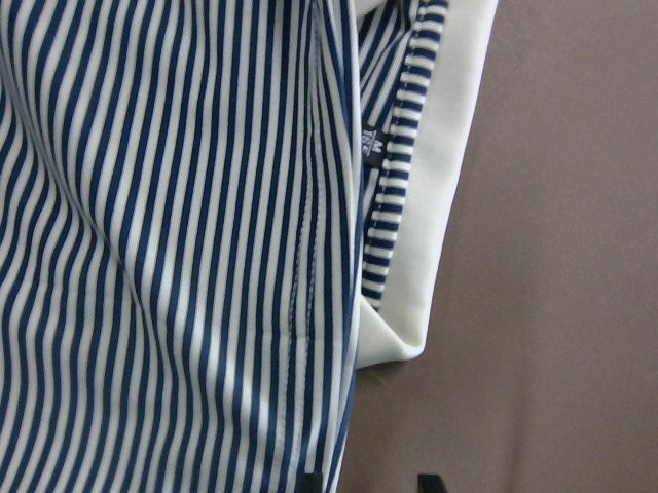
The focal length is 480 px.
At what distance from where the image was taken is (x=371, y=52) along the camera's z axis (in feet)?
0.610

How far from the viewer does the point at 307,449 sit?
0.170 m

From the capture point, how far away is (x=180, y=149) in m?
0.178

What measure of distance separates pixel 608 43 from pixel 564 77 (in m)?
0.023

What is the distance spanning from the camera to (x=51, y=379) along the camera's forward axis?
17.6cm

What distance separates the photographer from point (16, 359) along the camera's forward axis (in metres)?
0.176

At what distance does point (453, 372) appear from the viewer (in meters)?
0.187

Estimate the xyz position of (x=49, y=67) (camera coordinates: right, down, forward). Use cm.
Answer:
(-10.0, -6.4, 17.0)

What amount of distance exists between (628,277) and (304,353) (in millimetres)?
133

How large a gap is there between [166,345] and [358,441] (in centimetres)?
8.2

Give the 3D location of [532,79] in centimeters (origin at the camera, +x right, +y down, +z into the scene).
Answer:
(8.2, -6.7, 19.2)

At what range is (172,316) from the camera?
17.1 cm

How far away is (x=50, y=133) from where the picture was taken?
17.1 centimetres

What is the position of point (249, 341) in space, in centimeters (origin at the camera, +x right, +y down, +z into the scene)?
(-3.0, 3.6, 17.6)

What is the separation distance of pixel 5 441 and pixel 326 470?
0.393 feet

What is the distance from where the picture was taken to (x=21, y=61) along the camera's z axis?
0.170 m

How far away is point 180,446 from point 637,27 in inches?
9.66

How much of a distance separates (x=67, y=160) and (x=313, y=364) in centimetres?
11.5
